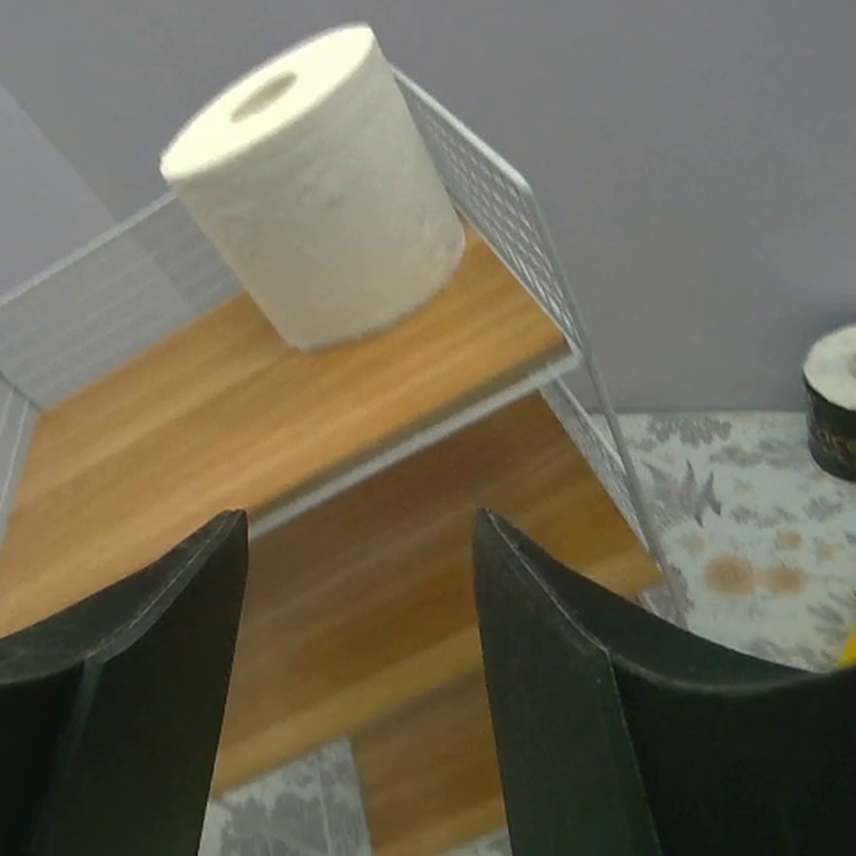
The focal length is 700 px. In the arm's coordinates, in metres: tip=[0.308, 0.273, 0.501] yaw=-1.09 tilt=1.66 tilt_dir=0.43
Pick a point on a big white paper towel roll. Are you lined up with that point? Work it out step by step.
Big white paper towel roll: at (302, 170)
Spot straight below the gripper: (495, 684)
Error right in the image ≈ -0.019 m
Error up in the image ≈ 0.175 m
Image right, in the arm's axes = (cos(yaw), sin(yaw)) = (cos(-1.09), sin(-1.09)) = (0.462, -0.887)
Image up, in the arm's axes = (-sin(yaw), cos(yaw)) = (0.887, 0.462)
Move = error right × image right + error up × image up = -0.019 × (0.462, -0.887) + 0.175 × (0.887, 0.462) = (0.146, 0.098) m
New position = tip + move = (0.308, 0.273) + (0.146, 0.098) = (0.454, 0.371) m
Length of the move = √(0.146² + 0.098²) = 0.176 m
Lined up (within 0.02 m)? 0.176 ≥ 0.02, so no
